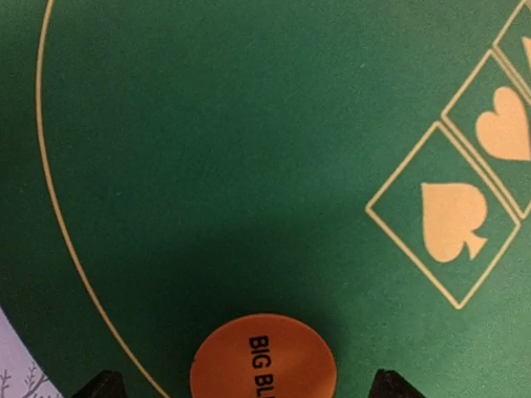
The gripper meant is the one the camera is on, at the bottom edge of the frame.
Query: Measure the sideways offset of the orange button disc from the jaws. [centimetres]
Result: Right: 0.5 cm
Query: Along the approach axis, how far is the orange button disc ahead of the jaws? [centimetres]
Result: Approximately 1.2 cm
